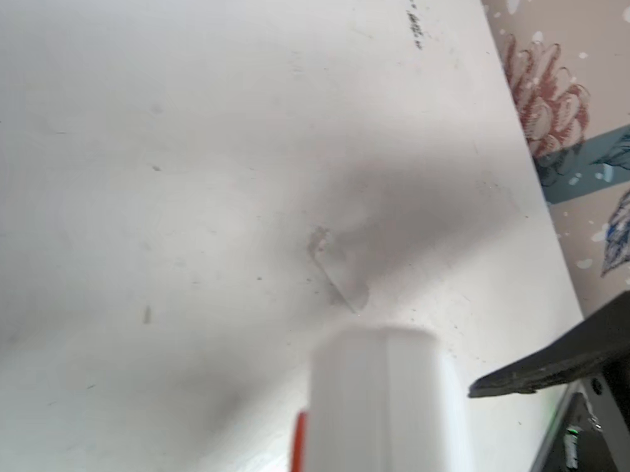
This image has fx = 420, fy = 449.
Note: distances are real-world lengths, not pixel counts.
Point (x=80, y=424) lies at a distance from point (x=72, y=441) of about 0.6 cm.
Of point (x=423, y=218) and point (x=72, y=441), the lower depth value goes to point (x=72, y=441).
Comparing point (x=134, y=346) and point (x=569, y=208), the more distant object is point (x=569, y=208).
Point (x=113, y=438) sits 20.0 cm from the camera.
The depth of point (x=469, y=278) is 44.6 cm.
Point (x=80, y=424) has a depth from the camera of 19.4 cm.
